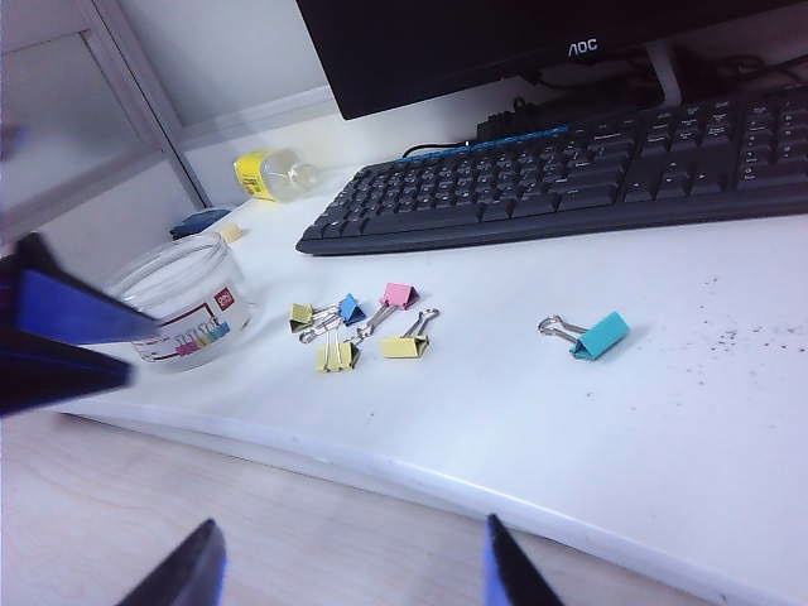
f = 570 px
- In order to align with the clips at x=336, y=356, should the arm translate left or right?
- left
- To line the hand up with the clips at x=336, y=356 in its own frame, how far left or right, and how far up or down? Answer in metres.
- 0.043 metres to the left / 0.136 metres down
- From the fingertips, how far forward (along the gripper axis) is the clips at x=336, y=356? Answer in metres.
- approximately 0.226 metres
